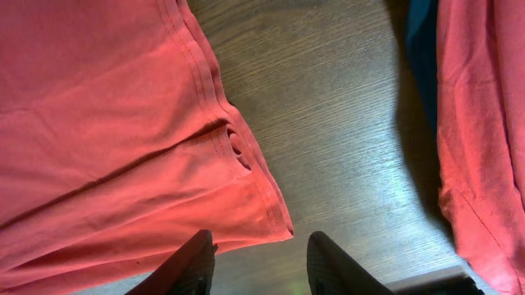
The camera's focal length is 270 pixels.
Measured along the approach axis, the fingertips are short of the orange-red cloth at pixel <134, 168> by 14.2 cm.
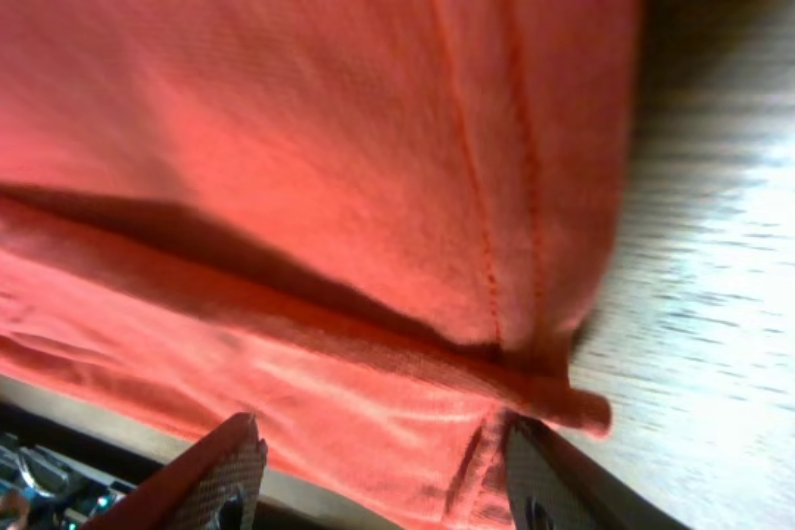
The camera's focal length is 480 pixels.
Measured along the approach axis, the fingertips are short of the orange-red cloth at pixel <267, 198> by 0.9 cm.
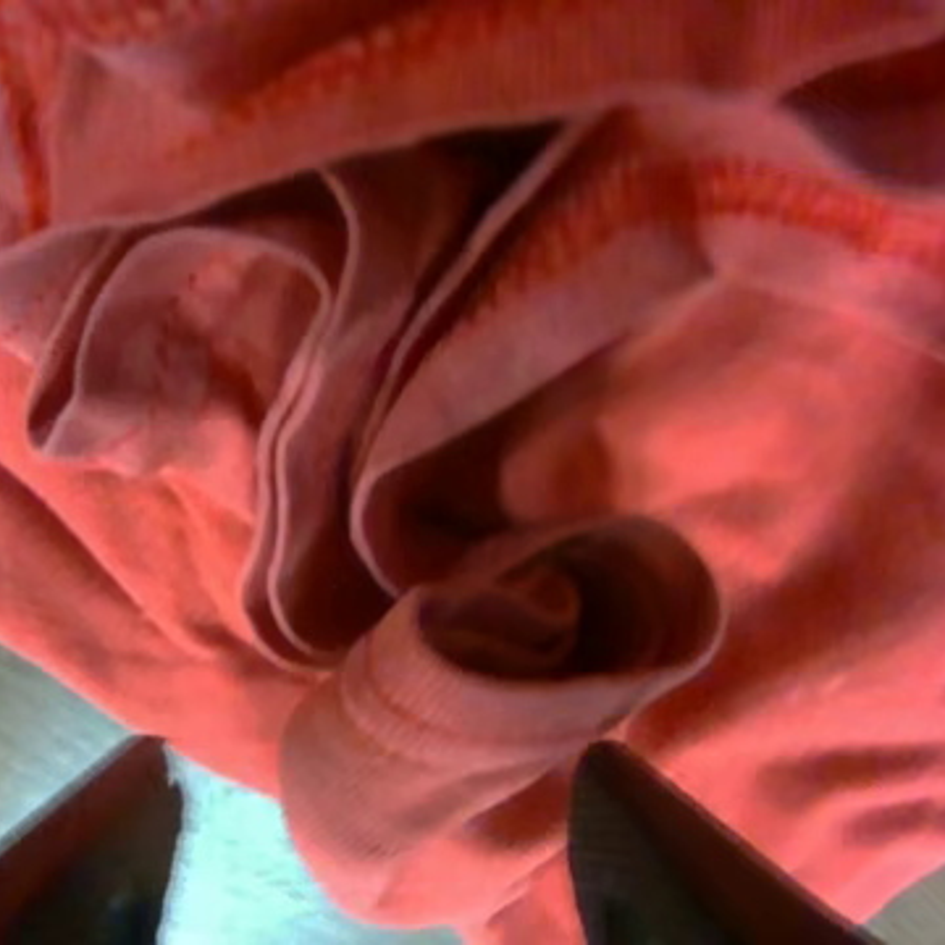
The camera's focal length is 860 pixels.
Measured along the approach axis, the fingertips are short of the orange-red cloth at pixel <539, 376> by 1.2 cm.
